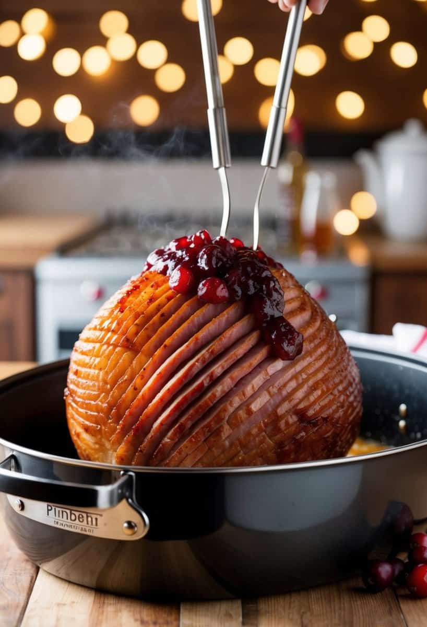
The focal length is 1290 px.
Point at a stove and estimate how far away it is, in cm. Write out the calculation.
Pixel: (128, 254)
Edge pixels: (35, 279), (366, 269)
Span in pixels = √((366 - 35)² + (279 - 269)²) = 331 px
Actual span ≈ 76.0 cm
Depth = focal length × actual span / span in pixels = 1290 × 76.0 / 331 = 296.2 cm
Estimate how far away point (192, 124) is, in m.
3.62
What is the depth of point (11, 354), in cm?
302.2
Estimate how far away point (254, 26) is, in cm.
353.2
